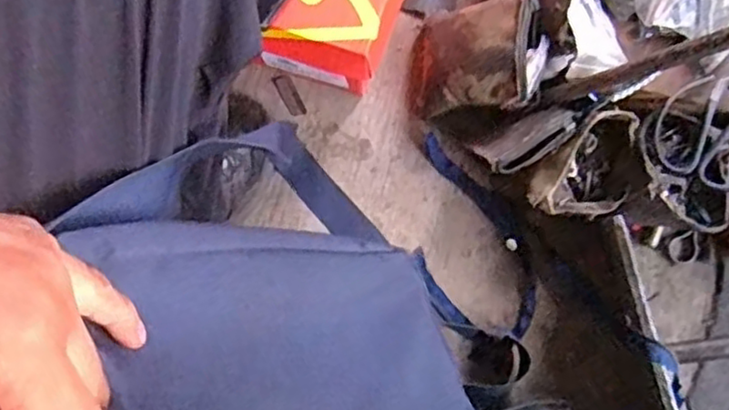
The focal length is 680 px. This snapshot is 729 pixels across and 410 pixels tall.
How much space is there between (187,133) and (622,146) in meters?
0.412

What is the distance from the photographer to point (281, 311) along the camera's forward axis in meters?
0.345

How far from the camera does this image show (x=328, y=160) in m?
0.662

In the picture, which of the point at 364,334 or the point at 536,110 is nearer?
the point at 364,334

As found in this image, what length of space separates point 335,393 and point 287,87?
0.397m

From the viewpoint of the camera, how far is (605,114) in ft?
1.921

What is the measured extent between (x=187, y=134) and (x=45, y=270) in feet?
0.472

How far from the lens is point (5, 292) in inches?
7.53

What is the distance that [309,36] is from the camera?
560 millimetres

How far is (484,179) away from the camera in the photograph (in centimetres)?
65.6

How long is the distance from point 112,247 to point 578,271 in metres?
0.466

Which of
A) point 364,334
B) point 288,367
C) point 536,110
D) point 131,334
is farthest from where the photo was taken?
point 536,110

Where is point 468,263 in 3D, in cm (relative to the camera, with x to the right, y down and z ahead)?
(9.9, 5.6, 65.0)

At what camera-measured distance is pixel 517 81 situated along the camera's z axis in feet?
1.945

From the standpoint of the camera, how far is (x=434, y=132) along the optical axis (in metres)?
0.662

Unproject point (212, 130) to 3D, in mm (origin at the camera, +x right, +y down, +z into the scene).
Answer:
(-81, -40, 365)

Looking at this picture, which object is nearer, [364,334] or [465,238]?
[364,334]

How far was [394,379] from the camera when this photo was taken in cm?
37.1

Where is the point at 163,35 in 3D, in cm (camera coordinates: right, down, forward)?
(-8.9, -7.5, 30.1)

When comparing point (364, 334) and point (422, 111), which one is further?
point (422, 111)

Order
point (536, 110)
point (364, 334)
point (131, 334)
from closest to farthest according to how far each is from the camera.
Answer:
point (131, 334)
point (364, 334)
point (536, 110)

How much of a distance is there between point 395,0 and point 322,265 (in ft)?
1.092
